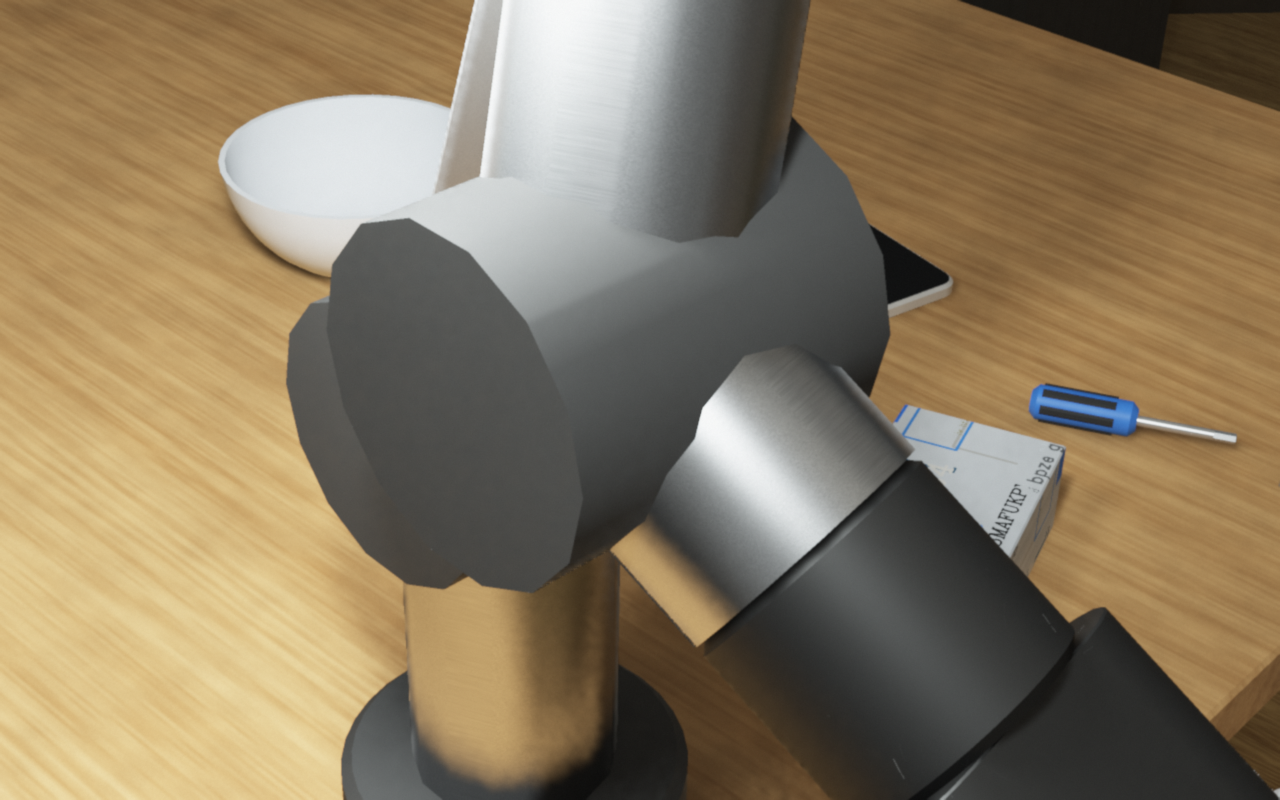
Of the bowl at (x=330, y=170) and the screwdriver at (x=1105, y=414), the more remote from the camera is the bowl.
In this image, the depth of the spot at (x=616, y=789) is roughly 69.5 centimetres.
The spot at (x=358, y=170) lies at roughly 110.0 centimetres from the camera.
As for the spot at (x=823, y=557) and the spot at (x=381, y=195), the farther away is the spot at (x=381, y=195).
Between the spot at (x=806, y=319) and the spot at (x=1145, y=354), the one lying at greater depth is the spot at (x=1145, y=354).
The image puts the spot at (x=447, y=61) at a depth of 126.6 centimetres.
